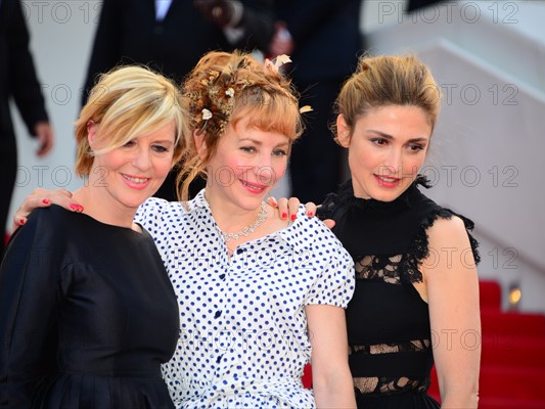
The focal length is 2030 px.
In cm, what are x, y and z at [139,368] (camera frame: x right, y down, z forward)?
(-37, 45, 559)

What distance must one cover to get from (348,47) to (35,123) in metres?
1.86

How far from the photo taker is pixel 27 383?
210 inches

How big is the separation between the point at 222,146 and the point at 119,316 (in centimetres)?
84

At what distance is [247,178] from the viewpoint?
6.02 metres

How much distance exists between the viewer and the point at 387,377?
622 centimetres

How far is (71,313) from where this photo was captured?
543cm

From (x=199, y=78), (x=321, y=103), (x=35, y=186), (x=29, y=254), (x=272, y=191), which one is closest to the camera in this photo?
(x=29, y=254)

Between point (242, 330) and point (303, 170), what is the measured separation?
4958 millimetres

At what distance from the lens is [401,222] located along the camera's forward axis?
636 centimetres

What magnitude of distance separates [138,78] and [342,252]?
0.91m

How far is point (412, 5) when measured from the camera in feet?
39.4

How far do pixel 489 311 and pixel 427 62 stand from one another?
5.58 ft

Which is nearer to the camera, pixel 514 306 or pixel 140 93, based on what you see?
pixel 140 93

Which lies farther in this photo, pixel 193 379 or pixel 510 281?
pixel 510 281

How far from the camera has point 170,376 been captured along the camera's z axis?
6.01m

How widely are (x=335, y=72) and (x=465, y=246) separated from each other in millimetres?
4475

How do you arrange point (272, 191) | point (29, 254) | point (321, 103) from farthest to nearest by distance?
point (272, 191) → point (321, 103) → point (29, 254)

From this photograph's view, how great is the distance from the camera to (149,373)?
5.64m

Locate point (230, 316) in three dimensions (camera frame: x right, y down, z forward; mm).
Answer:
(-120, 322, 5828)

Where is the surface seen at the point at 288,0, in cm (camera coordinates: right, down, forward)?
(9, -107, 1063)

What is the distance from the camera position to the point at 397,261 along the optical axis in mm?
6265

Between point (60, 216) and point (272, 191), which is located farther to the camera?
point (272, 191)
